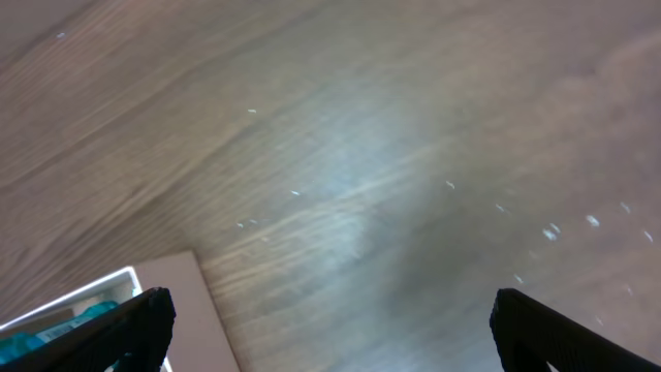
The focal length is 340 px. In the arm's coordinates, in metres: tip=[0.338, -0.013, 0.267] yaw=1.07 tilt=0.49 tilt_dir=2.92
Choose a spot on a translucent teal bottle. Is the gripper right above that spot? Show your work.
Translucent teal bottle: at (22, 342)
Going straight down, the gripper lands at: (364, 227)
Offset right in the picture ≈ -0.301 m
Offset up in the picture ≈ -0.101 m
Picture right, in the arm's axes = (cos(yaw), sin(yaw)) = (cos(1.07), sin(1.07)) = (0.480, 0.877)
Picture up, in the arm's axes = (-sin(yaw), cos(yaw)) = (-0.877, 0.480)
Move = offset right × picture right + offset up × picture up = -0.301 × (0.480, 0.877) + (-0.101) × (-0.877, 0.480) = (-0.056, -0.312) m
Target = tip + move = (0.338, -0.013) + (-0.056, -0.312) = (0.282, -0.325) m
Length of the move = √((-0.056)² + (-0.312)²) = 0.317 m
Lined up (within 0.02 m)? 0.317 ≥ 0.02, so no
